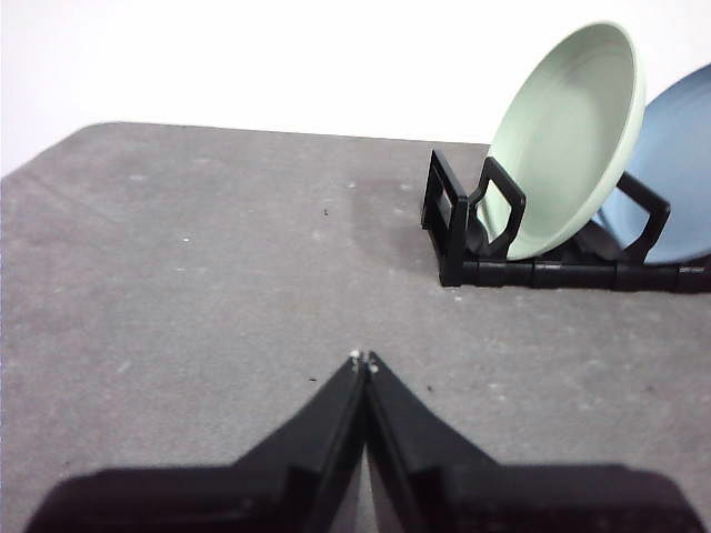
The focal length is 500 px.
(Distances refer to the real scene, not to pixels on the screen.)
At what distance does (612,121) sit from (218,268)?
0.326 m

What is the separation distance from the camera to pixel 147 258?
0.417 meters

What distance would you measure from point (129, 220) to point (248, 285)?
163mm

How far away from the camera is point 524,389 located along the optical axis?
317 millimetres

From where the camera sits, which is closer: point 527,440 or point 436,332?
point 527,440

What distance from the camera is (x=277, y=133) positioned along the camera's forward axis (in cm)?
74.6

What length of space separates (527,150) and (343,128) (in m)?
0.354

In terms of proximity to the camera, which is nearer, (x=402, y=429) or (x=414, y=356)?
(x=402, y=429)

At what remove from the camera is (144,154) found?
24.66 inches

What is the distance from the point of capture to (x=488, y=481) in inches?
2.15

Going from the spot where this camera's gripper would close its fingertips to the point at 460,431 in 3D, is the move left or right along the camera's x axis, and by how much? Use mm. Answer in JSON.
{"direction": "right", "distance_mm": 55}

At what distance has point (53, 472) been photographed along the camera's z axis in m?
0.246

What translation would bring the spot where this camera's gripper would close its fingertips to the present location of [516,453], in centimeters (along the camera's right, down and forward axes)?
(8.3, 7.5, 14.2)

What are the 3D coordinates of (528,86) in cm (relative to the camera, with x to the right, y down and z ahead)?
(15.4, -17.0, 47.6)

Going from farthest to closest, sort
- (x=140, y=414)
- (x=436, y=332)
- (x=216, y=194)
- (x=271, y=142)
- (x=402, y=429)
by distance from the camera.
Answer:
(x=271, y=142) > (x=216, y=194) > (x=436, y=332) > (x=140, y=414) > (x=402, y=429)

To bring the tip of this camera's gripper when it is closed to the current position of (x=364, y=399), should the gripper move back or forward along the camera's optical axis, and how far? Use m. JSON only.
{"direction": "back", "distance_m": 0.023}

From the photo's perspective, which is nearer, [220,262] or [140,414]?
[140,414]

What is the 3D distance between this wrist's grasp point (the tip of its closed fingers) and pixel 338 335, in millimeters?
218

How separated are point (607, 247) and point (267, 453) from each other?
433 mm

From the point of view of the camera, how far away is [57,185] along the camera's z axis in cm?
52.8

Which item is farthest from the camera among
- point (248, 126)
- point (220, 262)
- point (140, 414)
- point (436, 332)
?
point (248, 126)

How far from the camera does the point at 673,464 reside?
27.3 centimetres

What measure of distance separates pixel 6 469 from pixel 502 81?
0.723m

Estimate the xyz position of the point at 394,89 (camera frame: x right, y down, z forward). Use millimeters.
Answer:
(45, -261, 740)

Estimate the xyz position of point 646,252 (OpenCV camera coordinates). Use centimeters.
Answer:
(23.1, -1.2, 41.5)

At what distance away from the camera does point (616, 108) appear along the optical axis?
0.381 metres
